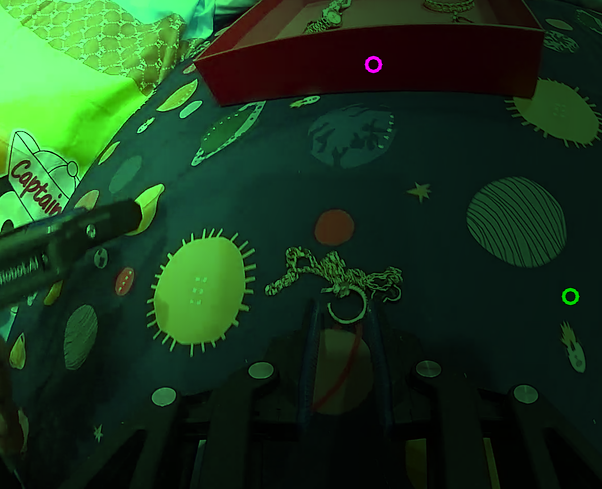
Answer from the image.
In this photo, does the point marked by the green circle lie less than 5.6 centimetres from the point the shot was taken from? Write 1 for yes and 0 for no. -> 0
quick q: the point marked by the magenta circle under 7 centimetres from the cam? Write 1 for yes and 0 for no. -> 0
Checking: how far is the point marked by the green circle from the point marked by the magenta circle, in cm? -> 16.9 centimetres
